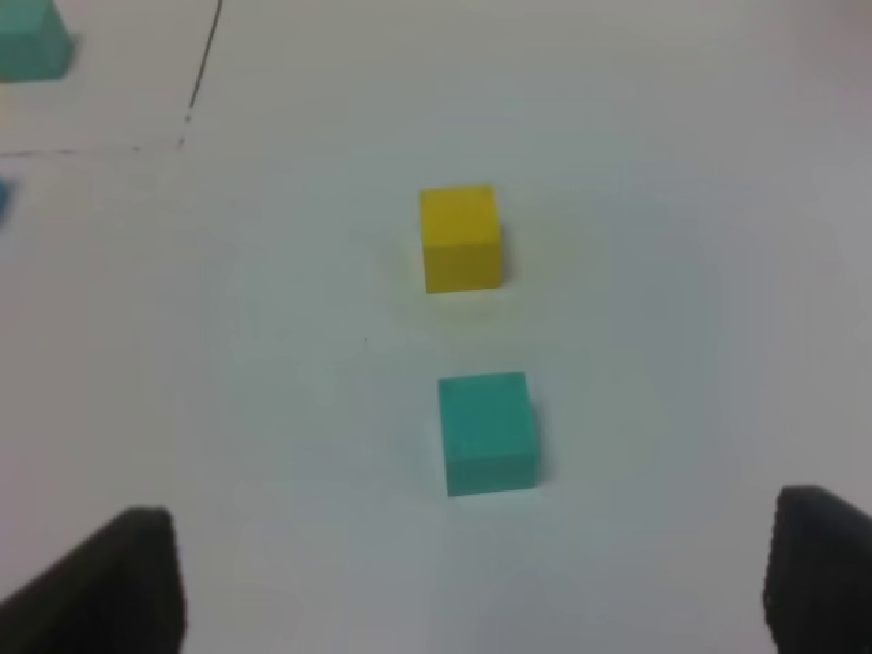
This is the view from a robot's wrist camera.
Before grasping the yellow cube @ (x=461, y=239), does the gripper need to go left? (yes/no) No
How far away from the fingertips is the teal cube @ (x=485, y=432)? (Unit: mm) Around 229 millimetres, I'd say.
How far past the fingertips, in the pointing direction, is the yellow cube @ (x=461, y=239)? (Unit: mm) Something like 295 millimetres.
